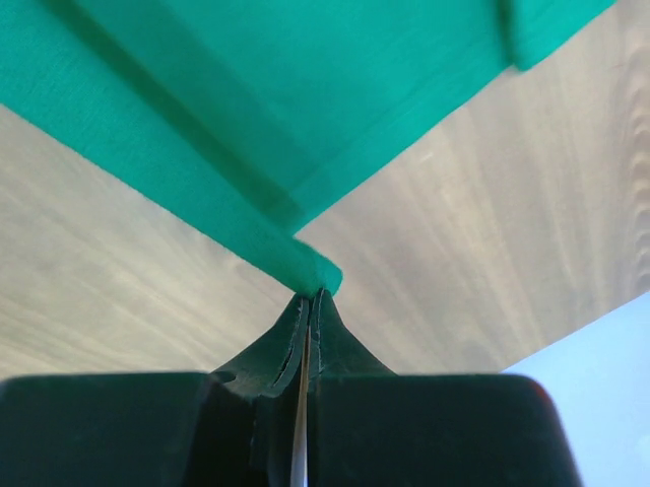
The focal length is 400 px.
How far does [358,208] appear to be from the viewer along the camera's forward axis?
20.3cm

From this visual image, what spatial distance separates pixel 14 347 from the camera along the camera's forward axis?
204 mm

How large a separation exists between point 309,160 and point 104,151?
0.272 feet

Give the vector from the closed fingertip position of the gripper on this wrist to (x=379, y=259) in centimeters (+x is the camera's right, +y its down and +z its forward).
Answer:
(3.5, -1.2, 7.9)

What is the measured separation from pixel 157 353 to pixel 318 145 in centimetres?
15.3

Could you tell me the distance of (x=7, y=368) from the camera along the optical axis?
0.696 feet

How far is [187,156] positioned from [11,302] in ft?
0.377

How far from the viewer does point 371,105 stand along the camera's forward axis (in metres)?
0.171

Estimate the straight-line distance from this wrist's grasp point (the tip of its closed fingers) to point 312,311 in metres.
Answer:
0.029

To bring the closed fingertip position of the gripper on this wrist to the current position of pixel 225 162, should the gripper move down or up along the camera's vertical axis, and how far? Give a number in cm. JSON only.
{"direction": "up", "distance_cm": 5.5}

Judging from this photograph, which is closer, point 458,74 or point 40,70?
point 40,70

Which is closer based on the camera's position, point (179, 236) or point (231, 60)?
point (231, 60)

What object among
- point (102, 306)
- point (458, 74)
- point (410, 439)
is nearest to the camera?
point (410, 439)

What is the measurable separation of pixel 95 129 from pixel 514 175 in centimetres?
19.9

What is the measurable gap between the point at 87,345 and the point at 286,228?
5.02 inches

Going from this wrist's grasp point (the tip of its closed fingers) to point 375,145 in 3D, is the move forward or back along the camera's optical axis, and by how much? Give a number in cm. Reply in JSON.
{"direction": "forward", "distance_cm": 3.4}

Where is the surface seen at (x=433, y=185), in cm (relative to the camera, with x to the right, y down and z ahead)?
(5.4, -3.1, 20.5)

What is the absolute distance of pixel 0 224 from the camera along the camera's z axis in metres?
0.164

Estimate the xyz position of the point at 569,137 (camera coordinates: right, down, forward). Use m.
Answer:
(0.126, -0.057, 0.207)

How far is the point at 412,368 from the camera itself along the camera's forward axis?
0.311 meters

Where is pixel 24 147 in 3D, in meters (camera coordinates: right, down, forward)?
(-0.112, -0.037, 0.147)

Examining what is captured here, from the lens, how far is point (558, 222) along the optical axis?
24.6 cm

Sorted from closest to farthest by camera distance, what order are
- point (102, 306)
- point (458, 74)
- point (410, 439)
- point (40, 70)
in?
point (410, 439) → point (40, 70) → point (458, 74) → point (102, 306)

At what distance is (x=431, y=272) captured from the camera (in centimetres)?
24.6

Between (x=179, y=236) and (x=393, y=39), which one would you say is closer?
(x=393, y=39)

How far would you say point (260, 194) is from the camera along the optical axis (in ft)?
0.598

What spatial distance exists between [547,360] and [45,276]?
0.370 metres
